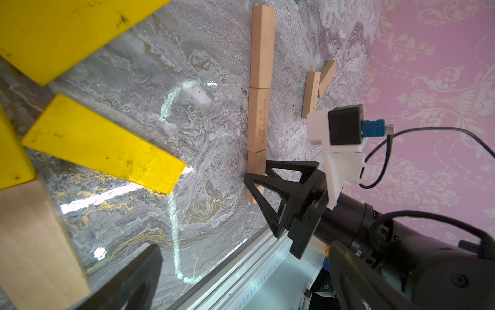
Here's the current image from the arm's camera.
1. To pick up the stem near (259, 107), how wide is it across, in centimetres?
Approximately 2.7 cm.
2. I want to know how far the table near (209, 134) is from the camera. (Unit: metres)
Approximately 0.184 m.
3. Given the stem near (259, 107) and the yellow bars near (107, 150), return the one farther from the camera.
The stem.
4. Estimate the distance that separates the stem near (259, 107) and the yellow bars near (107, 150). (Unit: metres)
Approximately 0.153 m.
